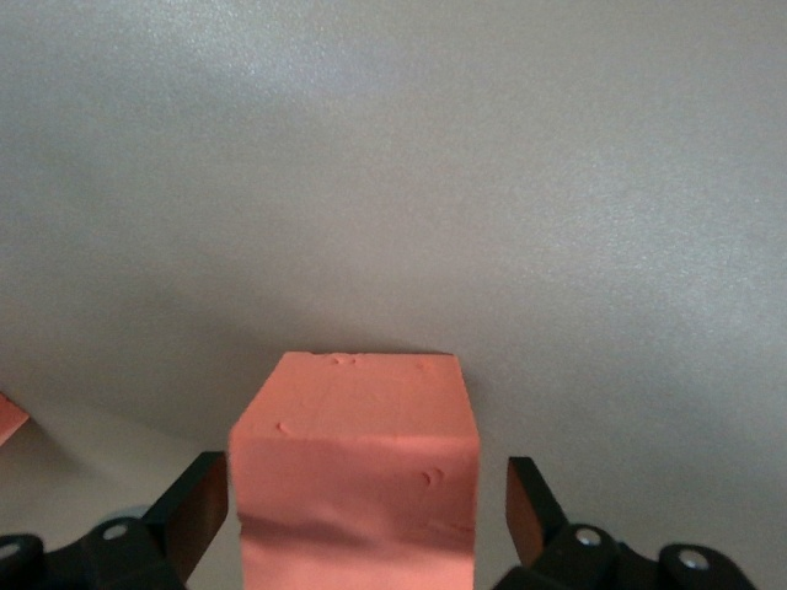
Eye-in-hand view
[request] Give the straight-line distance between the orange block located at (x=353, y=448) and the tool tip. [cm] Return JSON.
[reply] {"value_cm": 5.5}
